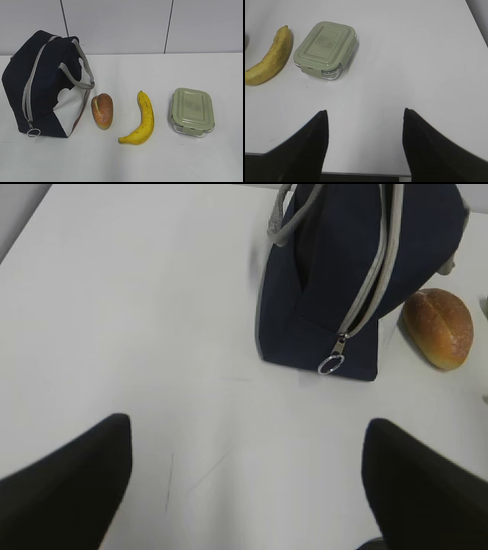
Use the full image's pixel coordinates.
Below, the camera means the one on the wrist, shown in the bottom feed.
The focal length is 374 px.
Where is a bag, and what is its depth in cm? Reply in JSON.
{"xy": [357, 267], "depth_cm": 30.0}
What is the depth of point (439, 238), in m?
0.29
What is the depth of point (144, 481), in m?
0.34
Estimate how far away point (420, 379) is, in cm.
43.5
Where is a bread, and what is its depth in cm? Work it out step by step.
Location: (439, 327)
Opposite edges: (416, 345), (466, 308)
Span in pixels = sqrt((466 - 416)^2 + (345 - 308)^2) = 62 px
Physical span ≈ 7.2 cm
Depth = focal length * physical span / span in pixels = 374 * 7.2 / 62 = 43.4 cm
